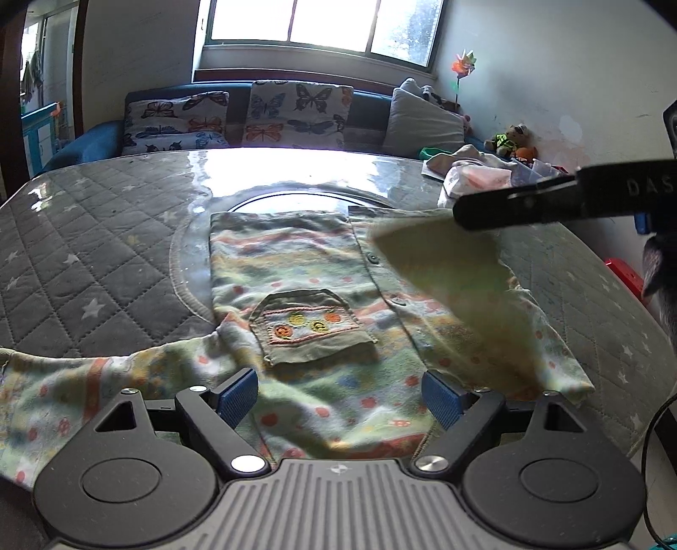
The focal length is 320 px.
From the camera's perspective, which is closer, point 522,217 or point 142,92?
point 522,217

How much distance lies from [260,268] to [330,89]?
1770 mm

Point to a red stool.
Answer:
[626, 275]

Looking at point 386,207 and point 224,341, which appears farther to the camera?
point 386,207

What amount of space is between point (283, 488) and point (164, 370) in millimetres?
157

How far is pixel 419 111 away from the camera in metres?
1.781

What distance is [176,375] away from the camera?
0.172 metres

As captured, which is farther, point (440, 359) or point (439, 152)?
point (439, 152)

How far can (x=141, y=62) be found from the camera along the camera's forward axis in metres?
1.193

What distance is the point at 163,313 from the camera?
224 mm

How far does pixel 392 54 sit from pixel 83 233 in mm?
3032

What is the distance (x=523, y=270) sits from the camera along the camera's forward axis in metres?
0.379

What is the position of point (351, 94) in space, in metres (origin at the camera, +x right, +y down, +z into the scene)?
(0.065, -1.245, 1.634)

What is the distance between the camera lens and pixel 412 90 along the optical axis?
183.1cm

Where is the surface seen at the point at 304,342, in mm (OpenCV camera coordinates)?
(-26, 31, 220)

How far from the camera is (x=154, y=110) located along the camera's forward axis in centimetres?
128.2

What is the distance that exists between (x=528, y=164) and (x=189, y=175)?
1.825m

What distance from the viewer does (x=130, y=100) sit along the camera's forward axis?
125.5 centimetres

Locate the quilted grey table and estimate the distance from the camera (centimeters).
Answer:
(85,254), 25.5 centimeters
